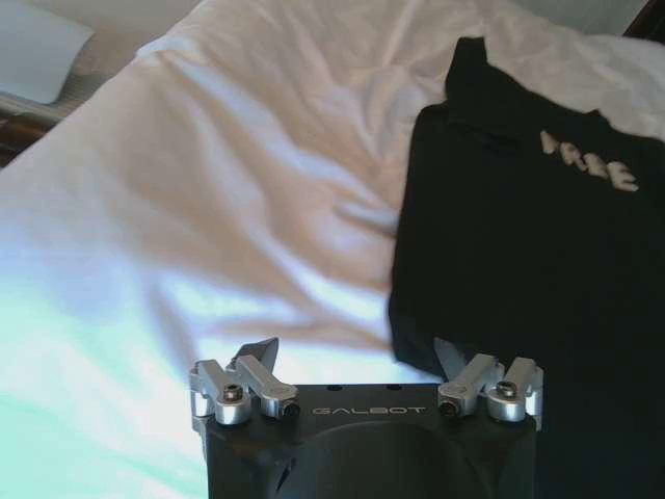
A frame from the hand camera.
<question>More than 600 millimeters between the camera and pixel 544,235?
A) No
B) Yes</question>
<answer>A</answer>
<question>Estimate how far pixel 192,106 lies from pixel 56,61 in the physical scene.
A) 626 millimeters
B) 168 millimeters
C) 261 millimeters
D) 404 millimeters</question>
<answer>D</answer>
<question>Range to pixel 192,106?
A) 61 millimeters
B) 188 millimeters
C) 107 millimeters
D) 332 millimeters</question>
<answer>D</answer>
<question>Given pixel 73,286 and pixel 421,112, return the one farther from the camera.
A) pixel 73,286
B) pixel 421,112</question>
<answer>B</answer>
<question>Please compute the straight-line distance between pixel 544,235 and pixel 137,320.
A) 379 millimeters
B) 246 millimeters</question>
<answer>A</answer>
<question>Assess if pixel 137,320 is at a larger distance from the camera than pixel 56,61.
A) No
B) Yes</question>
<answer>A</answer>
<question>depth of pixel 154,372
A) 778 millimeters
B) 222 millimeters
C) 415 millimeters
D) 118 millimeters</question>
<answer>B</answer>
